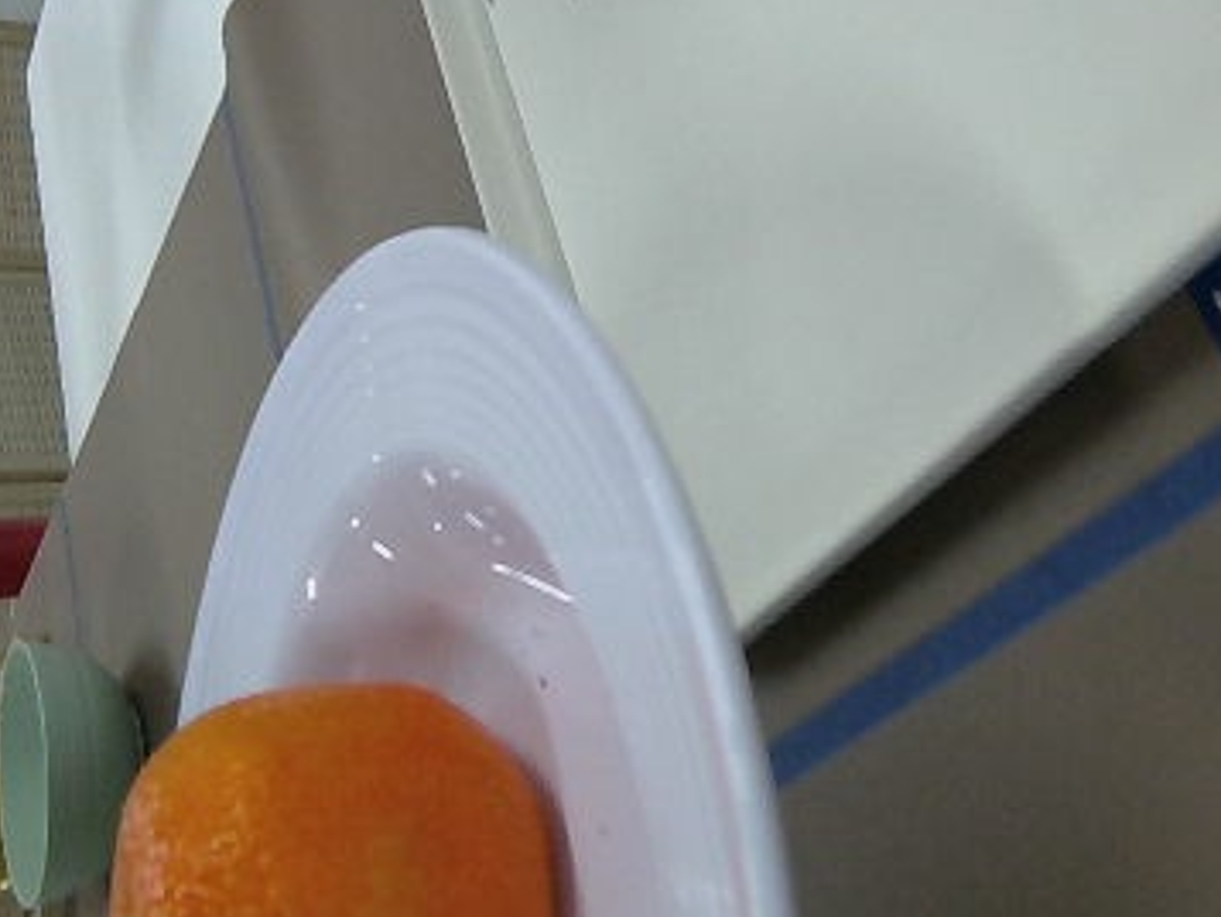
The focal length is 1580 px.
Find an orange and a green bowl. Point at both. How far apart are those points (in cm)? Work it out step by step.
Orange: at (336, 915), depth ≈ 19.3 cm
Green bowl: at (70, 733), depth ≈ 78.5 cm
Difference in the image plane ≈ 26.7 cm
Depth difference = 78.5 - 19.3 = 59.2 cm
Distance = √(difference in the image plane² + depth difference²) = √(26.7² + 59.2²) = 64.9 cm
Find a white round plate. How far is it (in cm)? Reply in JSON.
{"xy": [460, 518], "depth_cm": 21.5}
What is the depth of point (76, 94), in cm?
147.1
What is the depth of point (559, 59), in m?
0.446
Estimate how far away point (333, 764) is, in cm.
20.5
